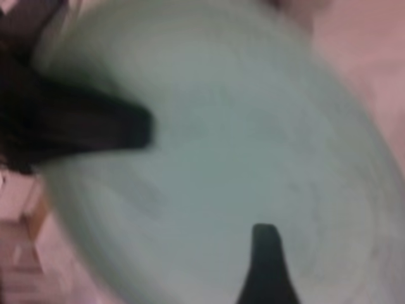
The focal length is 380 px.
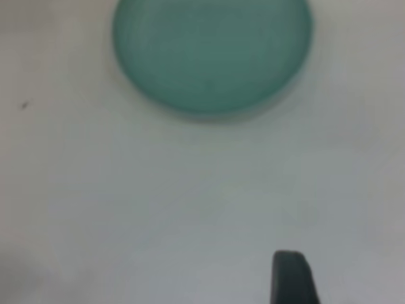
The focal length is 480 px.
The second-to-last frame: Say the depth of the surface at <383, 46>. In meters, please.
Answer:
0.293 metres
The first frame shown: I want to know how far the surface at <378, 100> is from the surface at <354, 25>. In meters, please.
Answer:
0.069 metres
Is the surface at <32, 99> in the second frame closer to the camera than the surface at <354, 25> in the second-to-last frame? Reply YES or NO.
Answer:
NO
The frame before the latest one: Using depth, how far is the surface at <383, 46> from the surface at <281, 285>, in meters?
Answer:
0.262 metres
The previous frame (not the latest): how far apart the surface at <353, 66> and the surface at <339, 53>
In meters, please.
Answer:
0.019 metres
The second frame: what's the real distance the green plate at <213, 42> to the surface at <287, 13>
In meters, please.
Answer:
0.082 metres
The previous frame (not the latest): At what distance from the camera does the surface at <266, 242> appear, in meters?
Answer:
0.110 metres
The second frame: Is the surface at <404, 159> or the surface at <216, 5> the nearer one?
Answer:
the surface at <404, 159>
